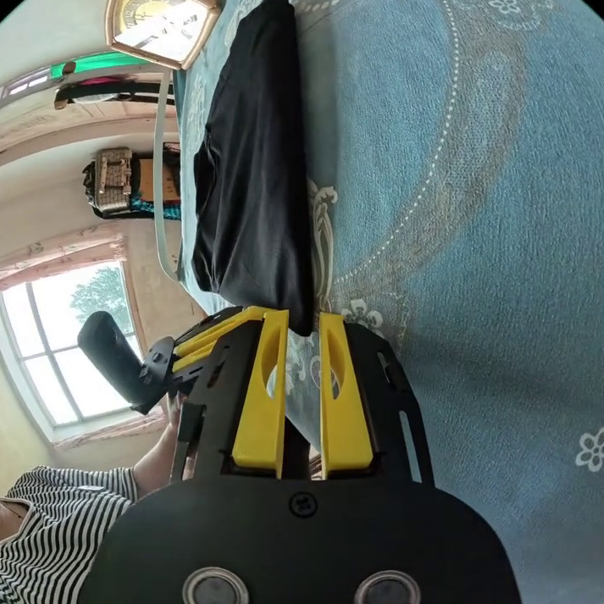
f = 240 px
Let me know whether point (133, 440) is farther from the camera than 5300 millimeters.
no
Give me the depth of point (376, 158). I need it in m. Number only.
0.132
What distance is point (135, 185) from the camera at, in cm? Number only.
189.4
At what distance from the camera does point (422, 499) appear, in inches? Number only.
1.6
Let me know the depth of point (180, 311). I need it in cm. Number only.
327.6
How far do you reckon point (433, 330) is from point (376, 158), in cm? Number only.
11.1
